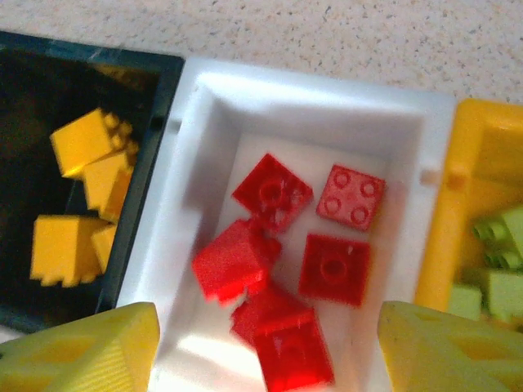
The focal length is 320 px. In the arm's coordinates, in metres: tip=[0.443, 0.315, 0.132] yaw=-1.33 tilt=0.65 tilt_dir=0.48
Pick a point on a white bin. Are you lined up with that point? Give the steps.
White bin: at (310, 91)
Going straight down, the gripper lands at: (292, 289)
Gap right in the picture ≈ 0.013 m
Gap up in the picture ≈ 0.088 m
Picture right, in the arm's axes = (cos(yaw), sin(yaw)) = (cos(-1.33), sin(-1.33)) = (0.238, -0.971)
Picture up, in the arm's axes = (-sin(yaw), cos(yaw)) = (0.971, 0.238)
Move = gap right × picture right + gap up × picture up = 0.013 × (0.238, -0.971) + 0.088 × (0.971, 0.238) = (0.089, 0.008) m
New position = tip + move = (0.443, 0.315) + (0.089, 0.008) = (0.532, 0.323) m
Distance to move = √(0.089² + 0.008²) = 0.089 m
Lined up (within 0.02 m)? 0.089 ≥ 0.02, so no
